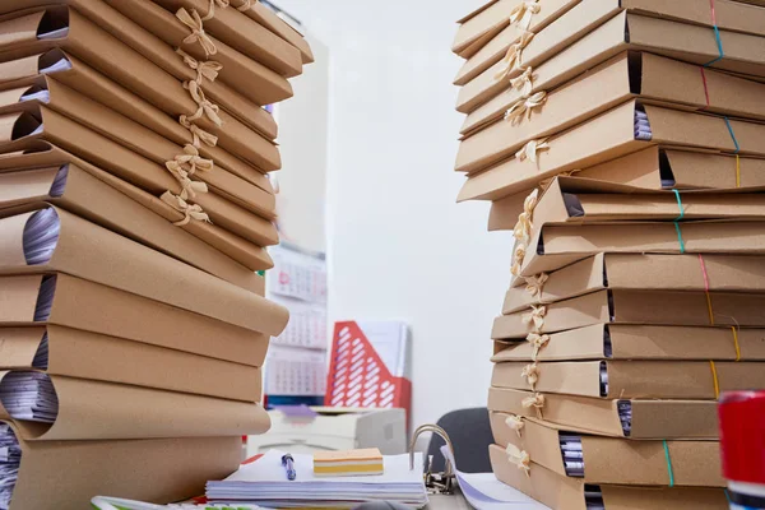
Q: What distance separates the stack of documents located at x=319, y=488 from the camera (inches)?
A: Approx. 44.0 inches.
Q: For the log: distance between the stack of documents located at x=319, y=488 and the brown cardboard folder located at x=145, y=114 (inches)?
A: Approx. 17.0 inches.
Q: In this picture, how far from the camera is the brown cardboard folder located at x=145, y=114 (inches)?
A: Approx. 43.0 inches.
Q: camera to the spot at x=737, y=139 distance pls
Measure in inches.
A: Approx. 43.6 inches.
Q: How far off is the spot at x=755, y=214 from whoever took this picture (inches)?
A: Approx. 42.1 inches.
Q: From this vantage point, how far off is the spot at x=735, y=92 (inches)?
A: Approx. 44.0 inches.
